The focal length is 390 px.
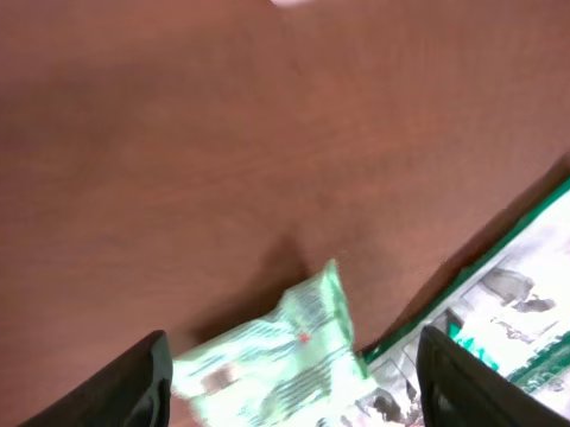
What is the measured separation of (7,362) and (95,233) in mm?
103

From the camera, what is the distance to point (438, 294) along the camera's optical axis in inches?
9.38

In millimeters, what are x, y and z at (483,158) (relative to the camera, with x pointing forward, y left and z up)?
(236, -124, 34)

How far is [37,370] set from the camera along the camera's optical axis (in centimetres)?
25.1

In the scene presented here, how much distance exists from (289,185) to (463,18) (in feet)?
0.493

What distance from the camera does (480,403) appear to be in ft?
0.209

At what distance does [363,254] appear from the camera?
0.240 meters

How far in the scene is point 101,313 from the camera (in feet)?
0.815

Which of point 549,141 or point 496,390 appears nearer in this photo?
point 496,390

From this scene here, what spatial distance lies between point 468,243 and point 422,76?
0.108 m

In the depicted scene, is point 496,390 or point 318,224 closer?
point 496,390

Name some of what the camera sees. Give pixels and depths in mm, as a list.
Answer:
- brown wooden table (153, 141): 244 mm

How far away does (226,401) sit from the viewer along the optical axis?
21.6 cm

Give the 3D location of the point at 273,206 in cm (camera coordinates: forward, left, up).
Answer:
(24.2, 0.7, 0.4)

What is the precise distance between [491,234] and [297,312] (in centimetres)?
13.1

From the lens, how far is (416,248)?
0.239m

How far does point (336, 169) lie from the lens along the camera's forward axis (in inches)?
9.45
